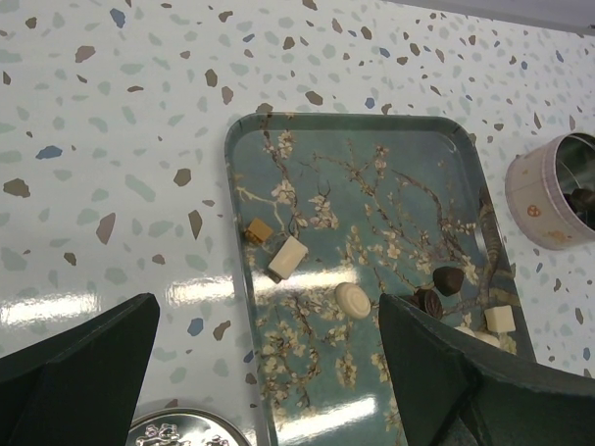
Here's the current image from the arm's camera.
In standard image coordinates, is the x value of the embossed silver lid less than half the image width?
Yes.
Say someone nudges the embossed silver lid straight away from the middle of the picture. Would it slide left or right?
Left.
